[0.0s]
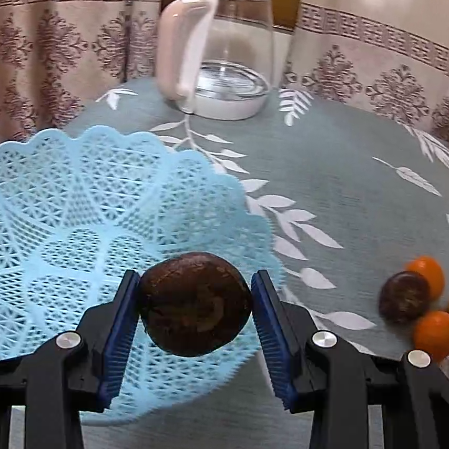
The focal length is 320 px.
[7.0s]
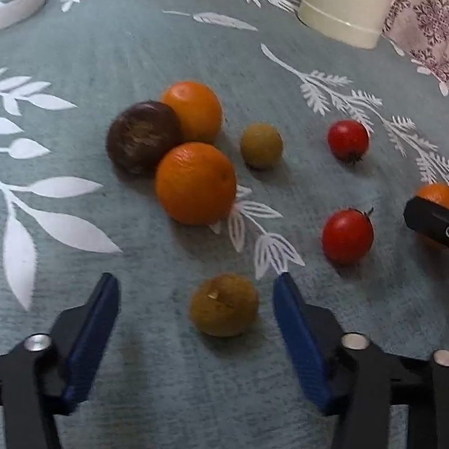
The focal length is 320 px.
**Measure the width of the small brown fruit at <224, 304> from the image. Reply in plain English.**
Maybe 2.7 centimetres.

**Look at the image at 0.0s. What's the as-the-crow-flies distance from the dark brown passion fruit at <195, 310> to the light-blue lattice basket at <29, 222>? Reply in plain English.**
My estimate is 16.9 centimetres.

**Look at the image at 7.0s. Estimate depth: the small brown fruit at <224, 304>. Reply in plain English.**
11.7 centimetres.

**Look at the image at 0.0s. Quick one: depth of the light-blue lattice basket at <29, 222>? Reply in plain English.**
22.0 centimetres from the camera.

